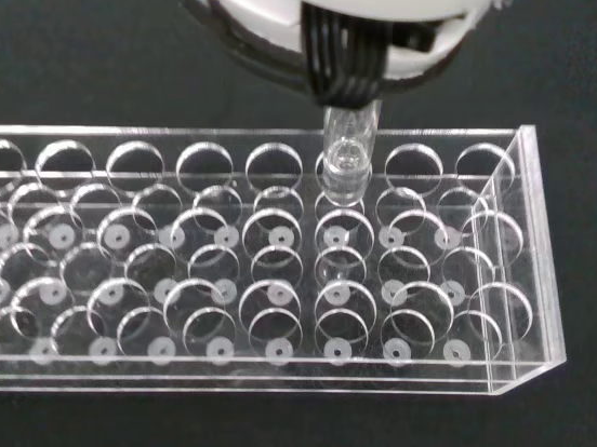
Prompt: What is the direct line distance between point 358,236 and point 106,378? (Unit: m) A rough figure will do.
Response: about 0.12 meters

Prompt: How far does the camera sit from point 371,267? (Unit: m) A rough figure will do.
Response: about 0.28 meters

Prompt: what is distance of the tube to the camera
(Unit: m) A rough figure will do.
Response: about 0.21 meters

